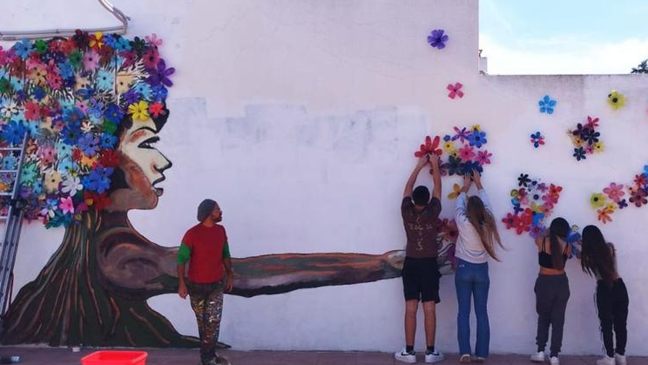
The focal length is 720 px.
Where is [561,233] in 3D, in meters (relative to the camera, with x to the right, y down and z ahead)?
(2.40, 0.51, 7.20)

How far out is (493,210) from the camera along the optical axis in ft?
25.0

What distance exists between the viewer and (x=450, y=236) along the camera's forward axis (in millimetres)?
7652

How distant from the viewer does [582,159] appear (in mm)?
7582

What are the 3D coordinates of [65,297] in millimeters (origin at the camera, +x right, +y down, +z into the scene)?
(-2881, 1284, 8067)

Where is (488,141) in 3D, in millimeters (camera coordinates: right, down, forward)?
(1759, -438, 7661)

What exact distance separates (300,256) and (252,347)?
1118 millimetres

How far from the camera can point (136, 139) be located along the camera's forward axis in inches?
318

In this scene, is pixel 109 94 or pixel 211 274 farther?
pixel 109 94

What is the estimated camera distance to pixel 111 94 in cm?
815

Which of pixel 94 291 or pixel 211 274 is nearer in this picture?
pixel 211 274

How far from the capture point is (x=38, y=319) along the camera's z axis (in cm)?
808

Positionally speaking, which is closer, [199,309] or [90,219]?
[199,309]

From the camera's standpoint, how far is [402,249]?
25.3ft

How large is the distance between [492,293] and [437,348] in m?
0.83

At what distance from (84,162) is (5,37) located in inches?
69.1

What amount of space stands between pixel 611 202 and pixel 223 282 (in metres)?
4.13

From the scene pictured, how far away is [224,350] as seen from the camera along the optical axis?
783cm

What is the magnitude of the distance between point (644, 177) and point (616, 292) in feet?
4.24

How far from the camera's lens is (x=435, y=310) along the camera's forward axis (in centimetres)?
740

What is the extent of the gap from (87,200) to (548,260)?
4964 millimetres
